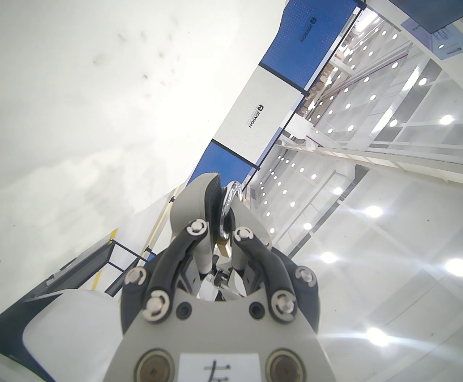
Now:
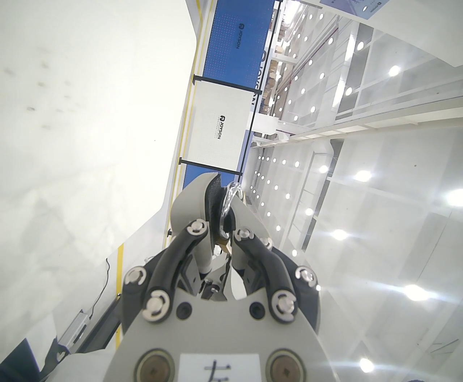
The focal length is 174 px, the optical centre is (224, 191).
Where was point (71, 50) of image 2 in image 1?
[193, 26]
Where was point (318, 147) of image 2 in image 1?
[341, 167]
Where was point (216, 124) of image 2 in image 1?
[252, 112]
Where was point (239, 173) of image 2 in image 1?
[257, 168]
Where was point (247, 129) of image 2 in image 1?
[281, 127]
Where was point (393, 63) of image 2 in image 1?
[448, 112]
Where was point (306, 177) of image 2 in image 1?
[318, 192]
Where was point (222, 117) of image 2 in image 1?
[260, 106]
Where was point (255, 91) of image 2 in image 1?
[303, 91]
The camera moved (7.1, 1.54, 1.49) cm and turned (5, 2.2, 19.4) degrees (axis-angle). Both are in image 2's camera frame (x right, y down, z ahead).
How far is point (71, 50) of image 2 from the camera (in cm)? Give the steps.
Same point in image 1: (193, 26)
Lens distortion: too large to triangulate
Estimated depth ≈ 16.3 cm
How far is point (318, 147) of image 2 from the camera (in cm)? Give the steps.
Same point in image 1: (341, 167)
Lens distortion: small
With the camera's turn undone = (341, 167) rotated by (-5, -2.2, -19.4) degrees = (318, 148)
Disparity in y = 148 − 147 = 1 px, too small to triangulate
Estimated depth ≈ 832.5 cm
